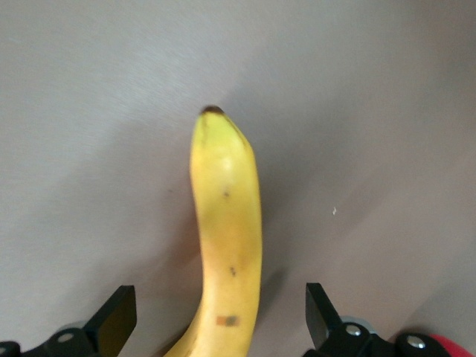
> How far apart are the fingertips and the banana? In m, please. A rough figure will do. Leave out the unit.
0.07
